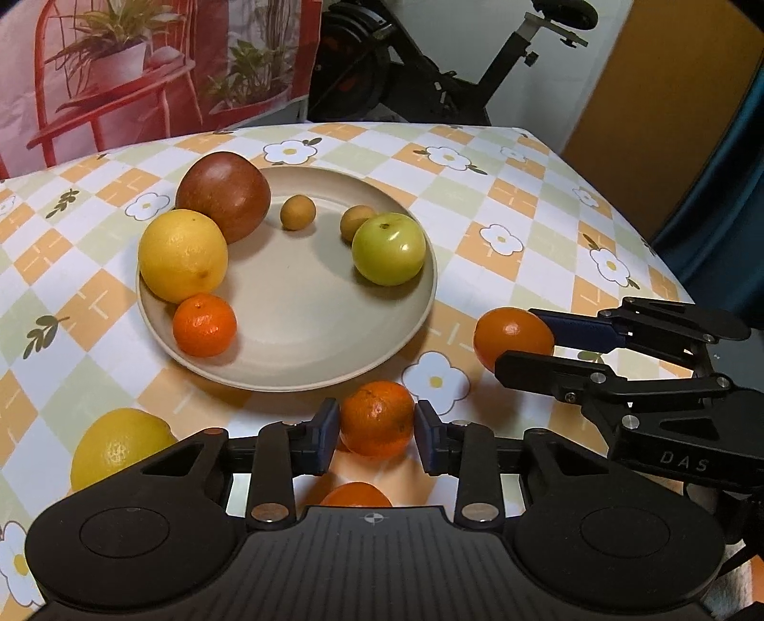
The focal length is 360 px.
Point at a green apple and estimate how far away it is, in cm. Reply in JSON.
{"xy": [389, 249], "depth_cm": 21.3}
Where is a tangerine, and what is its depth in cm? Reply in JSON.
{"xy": [377, 417], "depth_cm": 14.9}
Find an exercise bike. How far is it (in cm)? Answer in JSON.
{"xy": [430, 72], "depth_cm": 81.7}
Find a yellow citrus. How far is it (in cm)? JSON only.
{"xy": [184, 256], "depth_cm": 17.1}
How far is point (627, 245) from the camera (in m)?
0.354
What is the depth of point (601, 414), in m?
0.111
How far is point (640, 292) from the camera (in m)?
0.305
